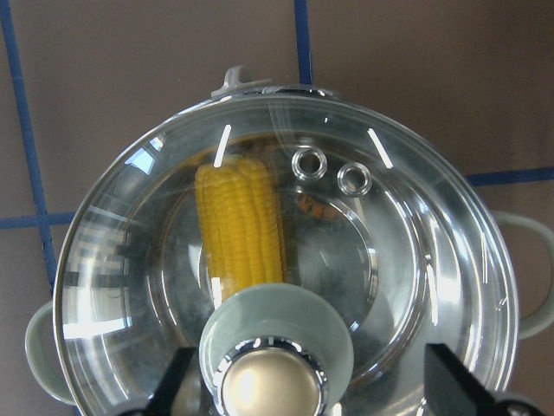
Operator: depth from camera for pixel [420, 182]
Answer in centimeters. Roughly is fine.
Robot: 21cm
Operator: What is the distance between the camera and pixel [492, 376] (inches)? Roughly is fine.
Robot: 8in
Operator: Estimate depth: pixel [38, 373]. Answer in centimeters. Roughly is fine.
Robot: 23cm
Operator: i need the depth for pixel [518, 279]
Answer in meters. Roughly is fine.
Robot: 0.33m
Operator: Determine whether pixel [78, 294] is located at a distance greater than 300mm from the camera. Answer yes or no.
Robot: no
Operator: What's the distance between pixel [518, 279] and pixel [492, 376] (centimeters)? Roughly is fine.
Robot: 16cm
